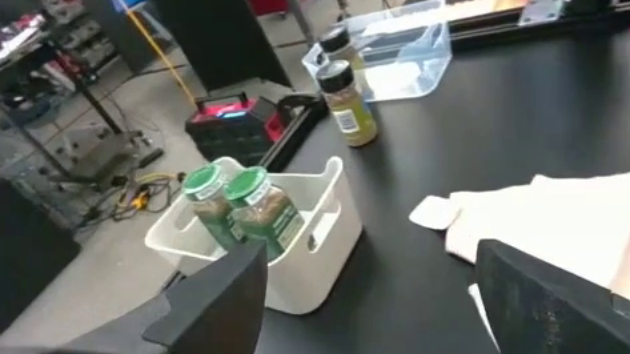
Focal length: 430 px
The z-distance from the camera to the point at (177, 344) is 6.1 centimetres.
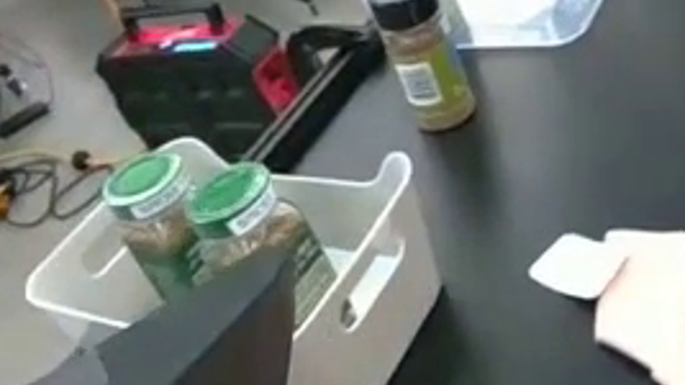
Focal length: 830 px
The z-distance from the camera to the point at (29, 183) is 274.2 centimetres.
